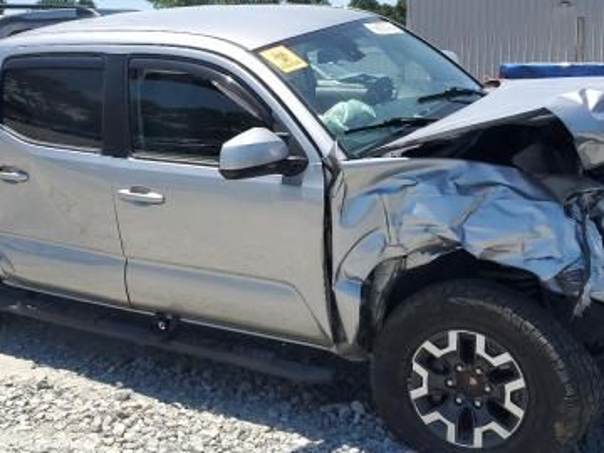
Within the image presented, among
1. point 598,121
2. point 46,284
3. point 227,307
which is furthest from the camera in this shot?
point 46,284

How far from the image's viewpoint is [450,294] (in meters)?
3.46

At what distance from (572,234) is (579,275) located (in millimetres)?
158

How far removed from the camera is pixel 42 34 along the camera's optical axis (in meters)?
4.80

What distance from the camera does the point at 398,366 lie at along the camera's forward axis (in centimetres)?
360

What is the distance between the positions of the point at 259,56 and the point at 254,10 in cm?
84

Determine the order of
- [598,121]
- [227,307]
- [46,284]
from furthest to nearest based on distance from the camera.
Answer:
[46,284] → [227,307] → [598,121]

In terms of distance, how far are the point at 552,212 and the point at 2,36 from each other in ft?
11.9

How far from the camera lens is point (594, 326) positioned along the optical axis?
3402mm

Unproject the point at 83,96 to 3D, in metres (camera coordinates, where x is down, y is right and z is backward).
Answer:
(-0.69, -1.16, -4.48)

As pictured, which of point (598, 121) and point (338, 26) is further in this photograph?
point (338, 26)

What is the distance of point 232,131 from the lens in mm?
3971

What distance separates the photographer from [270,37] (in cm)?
416

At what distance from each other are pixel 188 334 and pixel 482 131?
1.93 meters

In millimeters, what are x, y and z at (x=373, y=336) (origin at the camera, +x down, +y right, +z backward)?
(488, 316, -3801)

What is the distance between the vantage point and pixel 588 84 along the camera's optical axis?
3642mm

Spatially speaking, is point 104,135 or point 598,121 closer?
point 598,121

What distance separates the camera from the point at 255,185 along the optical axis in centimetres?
381

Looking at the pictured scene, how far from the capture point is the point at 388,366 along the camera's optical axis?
3.62m

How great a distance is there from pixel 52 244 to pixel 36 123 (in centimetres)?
67

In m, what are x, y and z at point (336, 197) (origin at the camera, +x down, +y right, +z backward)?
(-0.12, 0.15, -3.63)

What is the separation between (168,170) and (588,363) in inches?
81.7

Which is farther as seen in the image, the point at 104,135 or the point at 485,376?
the point at 104,135
